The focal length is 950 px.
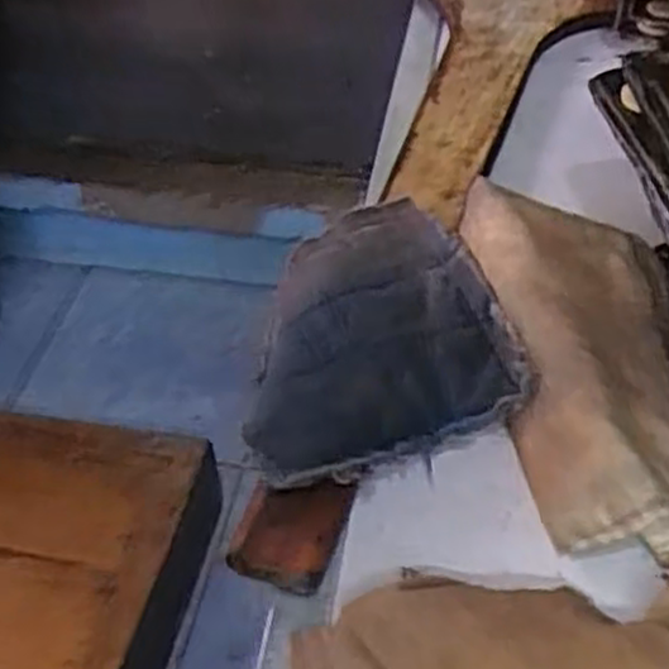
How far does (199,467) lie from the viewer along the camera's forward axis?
121.7 cm

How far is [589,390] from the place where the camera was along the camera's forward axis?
488 mm

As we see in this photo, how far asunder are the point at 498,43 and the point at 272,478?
47.8cm

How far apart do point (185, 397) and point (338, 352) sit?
1.071 meters

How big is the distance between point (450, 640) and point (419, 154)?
1.221 feet

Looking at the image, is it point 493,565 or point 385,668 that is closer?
point 385,668

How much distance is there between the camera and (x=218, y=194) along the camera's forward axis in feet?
4.781

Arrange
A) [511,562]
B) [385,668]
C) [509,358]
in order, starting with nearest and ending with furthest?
[385,668], [511,562], [509,358]

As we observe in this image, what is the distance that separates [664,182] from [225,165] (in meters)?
1.119

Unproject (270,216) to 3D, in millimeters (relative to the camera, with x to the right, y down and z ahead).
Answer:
(-101, -184, 1482)

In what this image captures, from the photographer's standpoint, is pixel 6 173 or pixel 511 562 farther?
pixel 6 173

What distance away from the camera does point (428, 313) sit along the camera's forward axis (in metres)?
0.562

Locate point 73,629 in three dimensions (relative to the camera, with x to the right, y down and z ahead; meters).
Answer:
(-0.295, 0.334, 1.098)

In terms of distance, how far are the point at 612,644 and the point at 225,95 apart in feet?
3.937

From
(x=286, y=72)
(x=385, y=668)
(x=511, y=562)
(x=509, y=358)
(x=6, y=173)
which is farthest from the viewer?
(x=6, y=173)

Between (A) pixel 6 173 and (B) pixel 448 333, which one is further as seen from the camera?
(A) pixel 6 173

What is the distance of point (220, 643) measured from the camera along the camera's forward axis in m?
1.204

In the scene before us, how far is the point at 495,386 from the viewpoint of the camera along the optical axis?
20.68 inches

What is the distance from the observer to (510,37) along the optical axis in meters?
0.798

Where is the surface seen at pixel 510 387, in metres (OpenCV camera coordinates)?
(0.098, 0.029, 0.523)

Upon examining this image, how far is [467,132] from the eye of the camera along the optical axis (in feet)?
2.304

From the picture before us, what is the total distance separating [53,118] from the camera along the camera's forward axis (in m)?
1.550

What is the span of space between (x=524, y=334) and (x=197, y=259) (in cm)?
117.3
